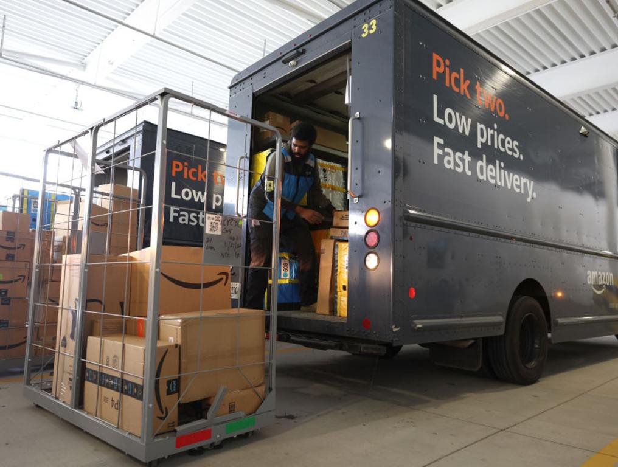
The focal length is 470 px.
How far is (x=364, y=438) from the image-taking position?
306 centimetres

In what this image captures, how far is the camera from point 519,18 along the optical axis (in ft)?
29.5

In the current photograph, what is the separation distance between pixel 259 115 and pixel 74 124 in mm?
13003

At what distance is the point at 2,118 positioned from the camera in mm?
15492

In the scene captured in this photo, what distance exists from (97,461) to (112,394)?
351mm

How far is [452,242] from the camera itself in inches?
149

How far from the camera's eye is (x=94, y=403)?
288 cm

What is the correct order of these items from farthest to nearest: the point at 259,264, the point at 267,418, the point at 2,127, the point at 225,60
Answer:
the point at 2,127, the point at 225,60, the point at 259,264, the point at 267,418

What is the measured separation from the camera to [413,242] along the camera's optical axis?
3434 millimetres

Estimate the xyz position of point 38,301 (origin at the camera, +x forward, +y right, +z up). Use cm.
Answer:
(390, -223, -56)

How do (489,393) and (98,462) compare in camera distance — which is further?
(489,393)

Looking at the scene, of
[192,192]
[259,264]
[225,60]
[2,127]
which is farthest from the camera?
[2,127]

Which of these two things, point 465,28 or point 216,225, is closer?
point 216,225

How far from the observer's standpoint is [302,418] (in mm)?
3436

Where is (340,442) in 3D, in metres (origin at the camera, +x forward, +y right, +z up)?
(2.96, 0.20, -1.31)

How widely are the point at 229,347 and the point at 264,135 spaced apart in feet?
8.97

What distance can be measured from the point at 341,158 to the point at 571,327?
3.41 meters

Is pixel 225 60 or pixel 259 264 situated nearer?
pixel 259 264

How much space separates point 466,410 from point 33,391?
3.32m

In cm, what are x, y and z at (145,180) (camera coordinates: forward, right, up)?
(459, -158, 51)

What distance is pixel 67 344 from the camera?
3227mm

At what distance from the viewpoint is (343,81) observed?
4957mm

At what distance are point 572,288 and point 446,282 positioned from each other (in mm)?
2545
